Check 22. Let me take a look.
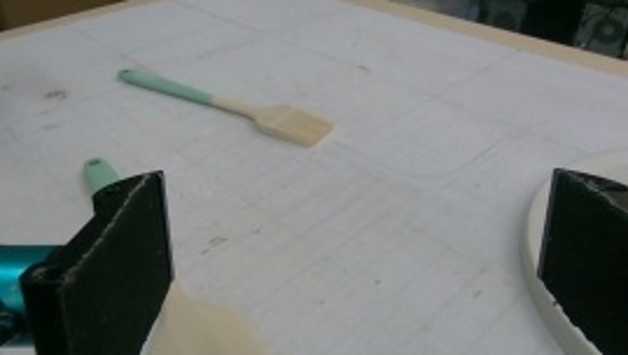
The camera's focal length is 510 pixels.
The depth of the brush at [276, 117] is 35.0 centimeters.
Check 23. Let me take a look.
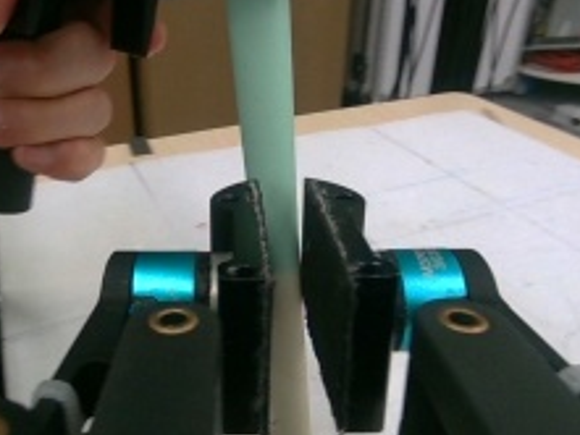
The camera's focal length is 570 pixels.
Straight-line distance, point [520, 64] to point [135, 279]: 296.6 centimeters.
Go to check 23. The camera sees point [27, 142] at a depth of 17.9 centimeters.
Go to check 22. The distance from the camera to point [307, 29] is 51.8 centimeters.
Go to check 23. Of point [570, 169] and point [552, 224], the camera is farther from point [570, 169].
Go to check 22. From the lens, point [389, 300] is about 22.4 centimeters away.
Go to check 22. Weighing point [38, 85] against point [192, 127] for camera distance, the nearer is point [192, 127].
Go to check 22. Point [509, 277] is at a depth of 23.5 centimeters.
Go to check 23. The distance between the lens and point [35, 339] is 30.6 centimeters.
